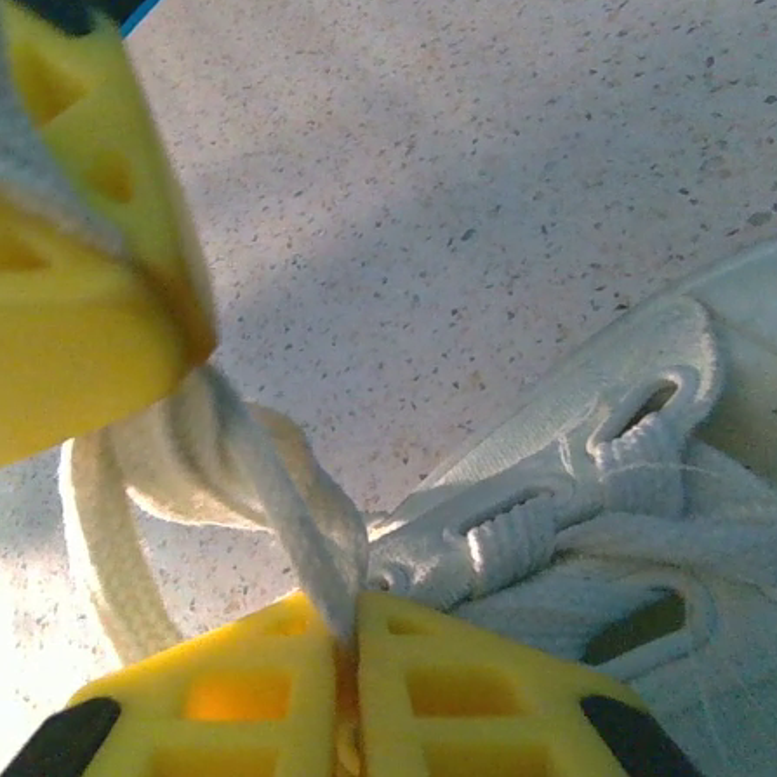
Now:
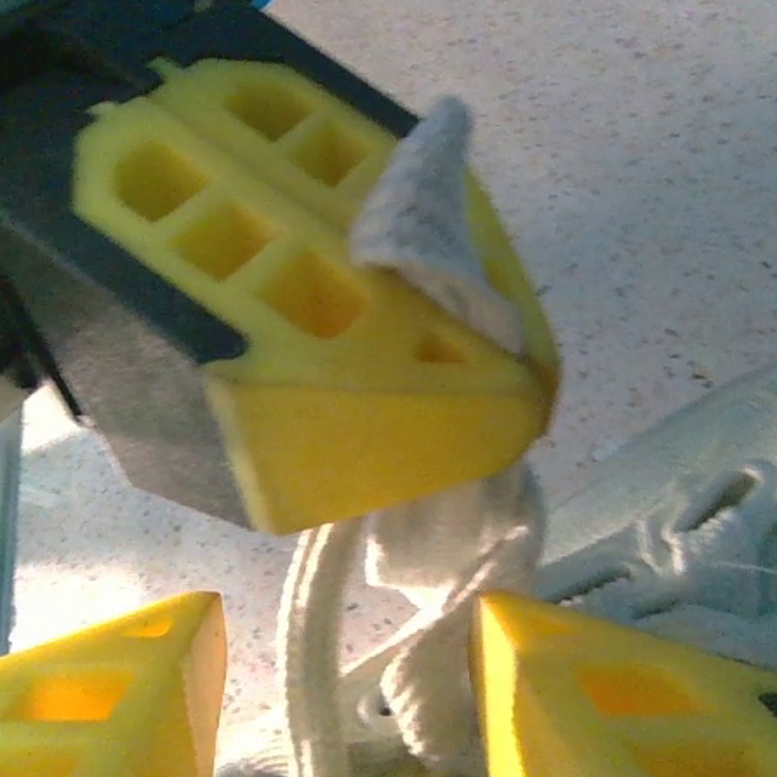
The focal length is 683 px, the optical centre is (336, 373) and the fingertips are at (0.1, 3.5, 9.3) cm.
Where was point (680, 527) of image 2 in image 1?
[602, 438]
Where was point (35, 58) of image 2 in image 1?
out of view
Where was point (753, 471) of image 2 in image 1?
[674, 377]
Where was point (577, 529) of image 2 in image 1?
[504, 454]
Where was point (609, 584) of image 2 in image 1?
[531, 500]
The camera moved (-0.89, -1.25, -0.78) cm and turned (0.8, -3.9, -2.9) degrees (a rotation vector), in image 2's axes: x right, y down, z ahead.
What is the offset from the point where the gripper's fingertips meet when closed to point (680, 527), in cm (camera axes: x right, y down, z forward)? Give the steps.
In image 1: (602, 438)
Lens distortion: small
Without the rotation = (602, 438) rotated by (-0.8, 3.9, 2.9) degrees = (654, 465)
Disparity in y = 465 - 527 = -62 px
Pixels from centre = 465 - 373 = 92 px
Depth = (focal length · move down - pixels from centre · move ahead) / disparity = (683 · (-1.25) - 92 · (-0.78)) / (-62) = (-853.75 - (-71.76)) / (-62) = -781.99 / (-62) = 12.6 cm
Right of the camera = (x - centre x) · depth / focal length = (680 - 336) · 12.6 / 683 = 6.3 cm
Down from the camera = (y - centre y) · depth / focal length = (527 - 373) · 12.6 / 683 = 2.8 cm
Offset = (right, down, depth) - fingertips = (6.3, 2.8, 12.6) - (0.1, 3.5, 9.3) = (6.2, -0.7, 3.3) cm
Between the fingers? no
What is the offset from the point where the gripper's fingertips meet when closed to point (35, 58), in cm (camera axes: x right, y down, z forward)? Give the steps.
In image 1: out of view, so can't triangulate
Depth ≈ 9.0 cm
Right of the camera = (x - centre x) · depth / focal length = (35 - 336) · 9.0 / 683 = -4.0 cm
Down from the camera = (y - centre y) · depth / focal length = (58 - 373) · 9.0 / 683 = -4.2 cm
Offset = (right, down, depth) - fingertips = (-4.0, -4.2, 9.0) - (0.1, 3.5, 9.3) = (-4.1, -7.7, -0.3) cm
Between the fingers? no
